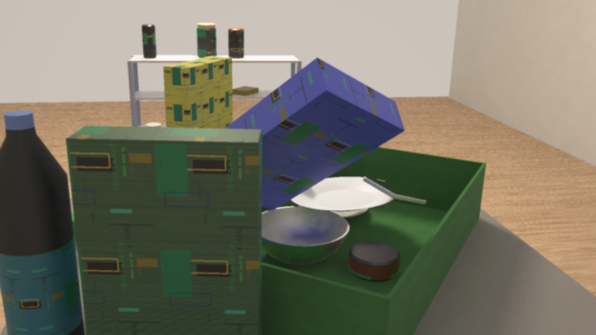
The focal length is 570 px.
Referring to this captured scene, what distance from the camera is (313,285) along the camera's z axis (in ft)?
2.25

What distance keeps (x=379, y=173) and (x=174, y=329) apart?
0.70 m

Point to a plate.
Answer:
(342, 195)

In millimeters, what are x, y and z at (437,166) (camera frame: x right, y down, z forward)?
(292, -2, 1195)

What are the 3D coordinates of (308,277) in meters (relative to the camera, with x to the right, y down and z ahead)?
(0.012, 0.133, 0.687)

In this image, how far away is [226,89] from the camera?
1196 millimetres

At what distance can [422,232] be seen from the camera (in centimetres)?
110.2

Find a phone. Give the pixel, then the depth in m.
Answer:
(394, 191), 0.983 m

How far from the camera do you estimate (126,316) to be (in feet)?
2.14

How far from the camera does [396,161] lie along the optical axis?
1234mm

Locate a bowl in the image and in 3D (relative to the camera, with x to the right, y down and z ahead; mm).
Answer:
[302, 232], at (8, 121, 1052)

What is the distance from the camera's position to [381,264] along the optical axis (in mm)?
905

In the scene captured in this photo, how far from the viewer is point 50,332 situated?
684 millimetres

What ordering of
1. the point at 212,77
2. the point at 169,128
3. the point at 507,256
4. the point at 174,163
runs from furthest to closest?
1. the point at 212,77
2. the point at 507,256
3. the point at 169,128
4. the point at 174,163

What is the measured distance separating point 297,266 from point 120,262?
387mm

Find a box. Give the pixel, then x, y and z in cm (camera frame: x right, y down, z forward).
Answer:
(316, 129), at (2.8, -5.6, 83.9)

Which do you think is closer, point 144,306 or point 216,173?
point 216,173

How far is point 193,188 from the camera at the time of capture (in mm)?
604

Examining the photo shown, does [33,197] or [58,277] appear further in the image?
[58,277]

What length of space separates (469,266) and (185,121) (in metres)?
0.57

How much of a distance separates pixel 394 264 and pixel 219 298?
36.2cm
